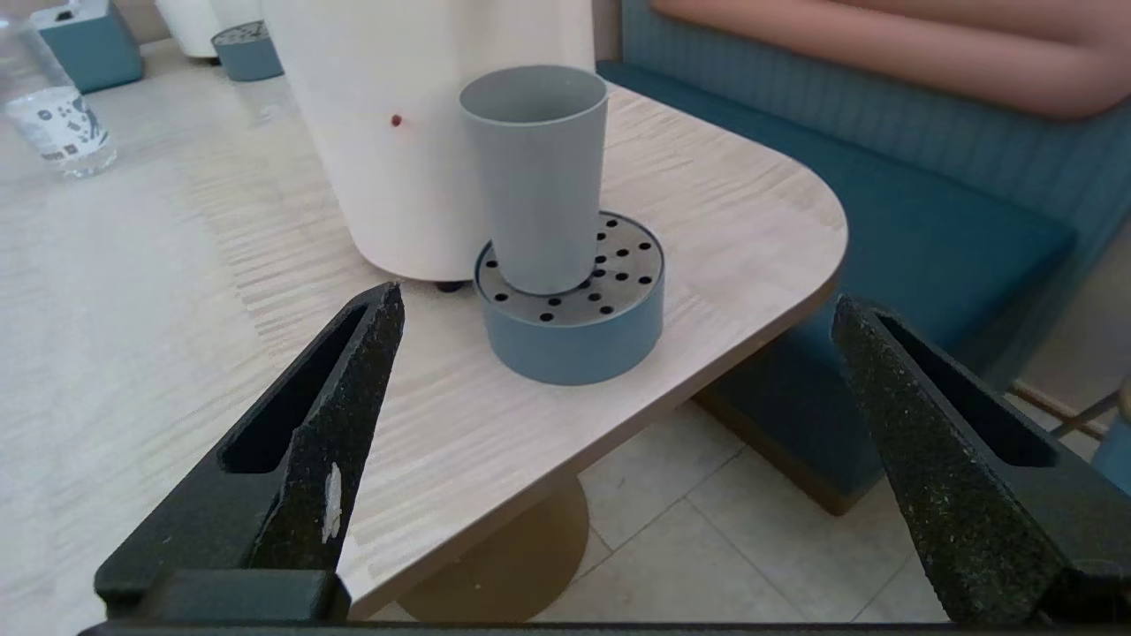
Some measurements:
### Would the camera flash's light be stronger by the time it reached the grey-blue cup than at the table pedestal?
Yes

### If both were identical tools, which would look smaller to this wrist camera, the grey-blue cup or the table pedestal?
The table pedestal

